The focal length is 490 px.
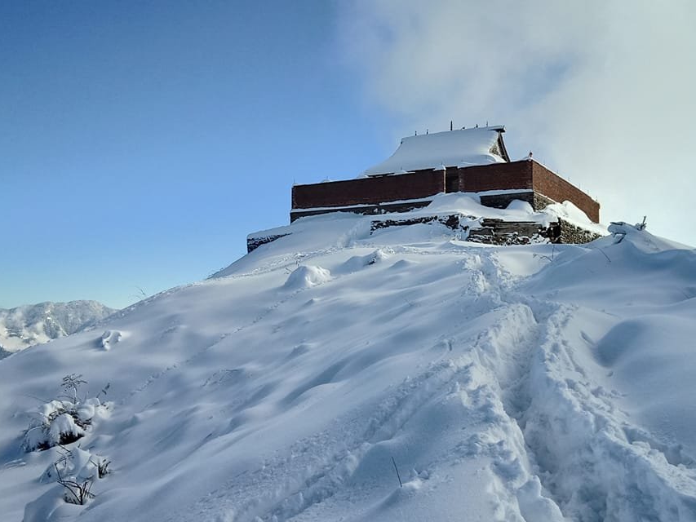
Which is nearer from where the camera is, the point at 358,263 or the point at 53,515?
the point at 53,515

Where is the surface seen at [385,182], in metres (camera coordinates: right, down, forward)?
(1.76, -3.58, 22.27)

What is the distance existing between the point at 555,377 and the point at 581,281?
318 centimetres

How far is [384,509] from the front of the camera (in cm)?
216

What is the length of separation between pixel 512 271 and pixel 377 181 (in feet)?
50.1

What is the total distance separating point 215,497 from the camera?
3.01 meters

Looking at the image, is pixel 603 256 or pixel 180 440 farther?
pixel 603 256

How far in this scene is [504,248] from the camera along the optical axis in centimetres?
1037

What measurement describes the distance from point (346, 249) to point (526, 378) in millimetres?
9124

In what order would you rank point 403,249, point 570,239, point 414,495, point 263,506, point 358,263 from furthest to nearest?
point 570,239 → point 403,249 → point 358,263 → point 263,506 → point 414,495

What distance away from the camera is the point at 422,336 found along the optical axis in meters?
4.64

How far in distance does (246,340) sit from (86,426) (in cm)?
210

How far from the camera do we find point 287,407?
4.33 metres

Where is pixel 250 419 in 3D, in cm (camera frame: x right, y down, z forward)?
(-82, 137, 435)

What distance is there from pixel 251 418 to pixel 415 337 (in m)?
1.63

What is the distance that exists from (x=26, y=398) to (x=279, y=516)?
5.75 meters

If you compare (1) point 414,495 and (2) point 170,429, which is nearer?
(1) point 414,495

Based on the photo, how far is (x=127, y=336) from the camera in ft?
26.3

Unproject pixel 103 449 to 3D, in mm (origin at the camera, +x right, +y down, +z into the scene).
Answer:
(-2639, 2044, 5625)

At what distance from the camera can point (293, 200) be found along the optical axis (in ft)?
81.3

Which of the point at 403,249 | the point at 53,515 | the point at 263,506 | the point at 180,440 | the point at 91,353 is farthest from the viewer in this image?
the point at 403,249

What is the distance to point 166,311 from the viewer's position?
8.77m

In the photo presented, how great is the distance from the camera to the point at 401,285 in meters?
7.77
